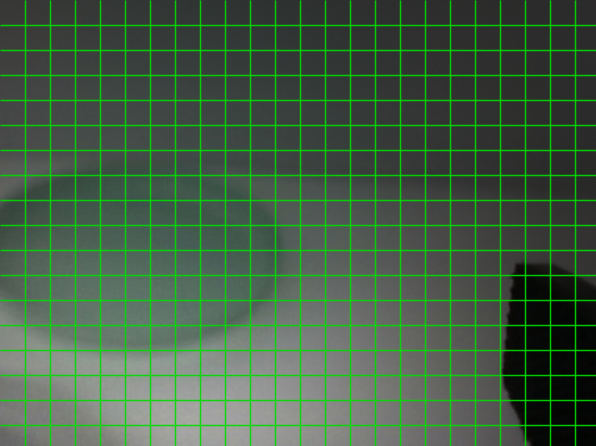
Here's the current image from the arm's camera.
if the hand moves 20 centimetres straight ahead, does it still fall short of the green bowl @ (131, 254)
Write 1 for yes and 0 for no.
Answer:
1
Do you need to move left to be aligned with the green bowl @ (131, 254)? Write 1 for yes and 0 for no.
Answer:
1
